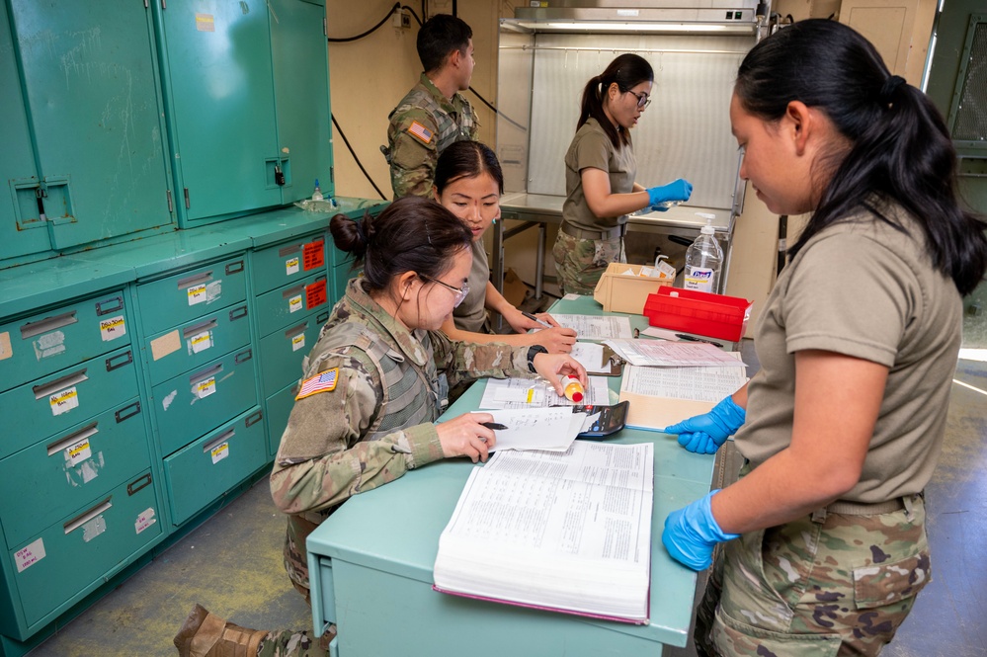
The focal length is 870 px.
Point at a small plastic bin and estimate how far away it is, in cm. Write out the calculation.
Pixel: (699, 312)
Edge pixels: (644, 305), (747, 319)
Apparent size = √((747 - 644)² + (319 - 305)²) = 104 px
Actual size ≈ 29.2 cm
Depth = focal length × actual size / apparent size = 870 × 29.2 / 104 = 244.3 cm
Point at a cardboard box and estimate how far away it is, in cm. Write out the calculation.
Pixel: (625, 288)
Edge pixels: (593, 292), (672, 282)
Apparent size = √((672 - 593)² + (292 - 282)²) = 80 px
Actual size ≈ 24.6 cm
Depth = focal length × actual size / apparent size = 870 × 24.6 / 80 = 267.5 cm
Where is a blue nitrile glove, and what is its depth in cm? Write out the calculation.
Pixel: (694, 533)
Edge pixels: (684, 564), (709, 491)
Apparent size = √((709 - 684)² + (564 - 491)²) = 77 px
Actual size ≈ 13.3 cm
Depth = focal length × actual size / apparent size = 870 × 13.3 / 77 = 150.3 cm
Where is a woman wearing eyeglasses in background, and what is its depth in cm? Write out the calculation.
Pixel: (606, 176)
Edge pixels: (582, 292), (629, 55)
Apparent size = √((629 - 582)² + (292 - 55)²) = 242 px
Actual size ≈ 86.7 cm
Depth = focal length × actual size / apparent size = 870 × 86.7 / 242 = 311.7 cm
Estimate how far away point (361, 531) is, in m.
1.590
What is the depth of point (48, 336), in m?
2.178
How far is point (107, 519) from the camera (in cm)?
240.5
